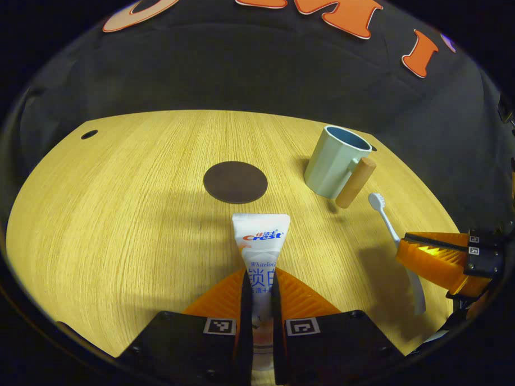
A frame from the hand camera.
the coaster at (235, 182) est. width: 0.100 metres
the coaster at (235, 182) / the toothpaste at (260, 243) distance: 0.163 metres
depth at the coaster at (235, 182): 0.270 metres
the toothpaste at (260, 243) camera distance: 0.124 metres
